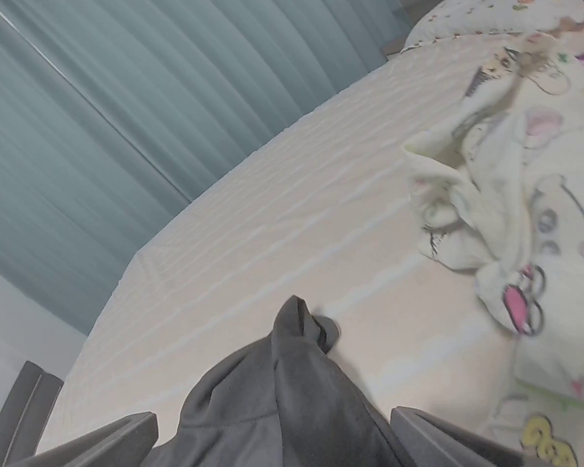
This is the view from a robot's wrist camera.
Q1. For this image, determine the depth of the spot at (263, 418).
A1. about 15.4 cm

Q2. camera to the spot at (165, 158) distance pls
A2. about 130.6 cm

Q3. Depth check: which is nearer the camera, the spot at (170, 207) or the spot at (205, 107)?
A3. the spot at (205, 107)

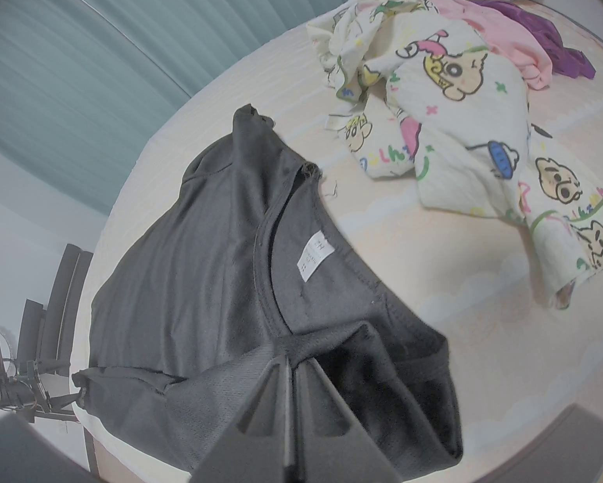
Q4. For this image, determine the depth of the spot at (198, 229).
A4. about 22.5 cm

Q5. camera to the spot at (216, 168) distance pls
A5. about 25.8 cm

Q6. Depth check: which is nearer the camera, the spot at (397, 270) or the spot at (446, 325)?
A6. the spot at (446, 325)

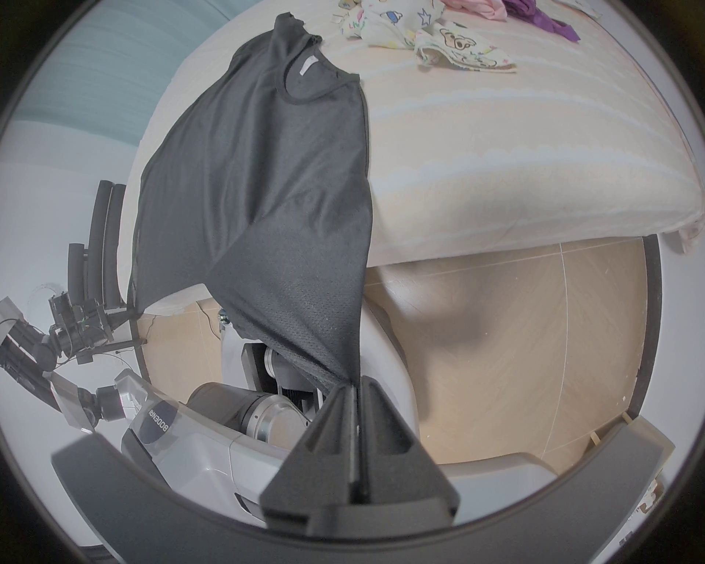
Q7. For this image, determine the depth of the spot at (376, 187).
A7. about 15.4 cm

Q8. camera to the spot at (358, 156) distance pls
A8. about 14.2 cm

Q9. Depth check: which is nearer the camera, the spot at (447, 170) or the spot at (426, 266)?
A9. the spot at (447, 170)

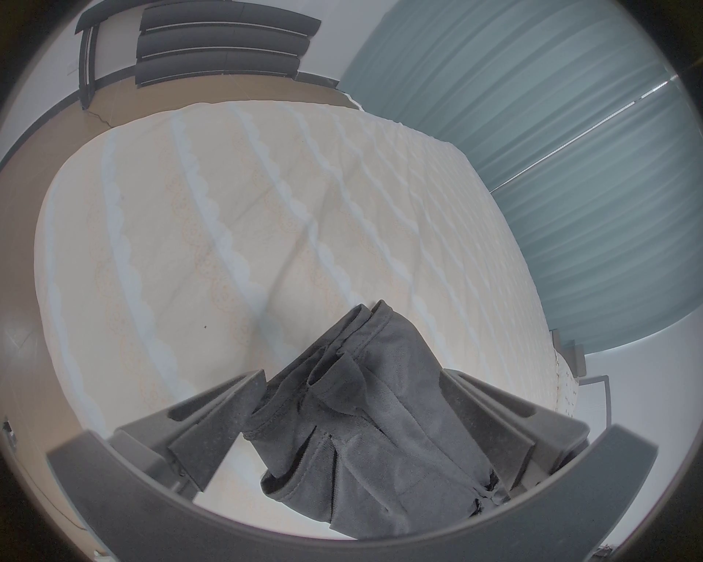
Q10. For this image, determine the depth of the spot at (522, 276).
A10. about 67.6 cm

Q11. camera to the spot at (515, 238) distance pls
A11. about 112.5 cm

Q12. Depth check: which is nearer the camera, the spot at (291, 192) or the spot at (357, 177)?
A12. the spot at (291, 192)

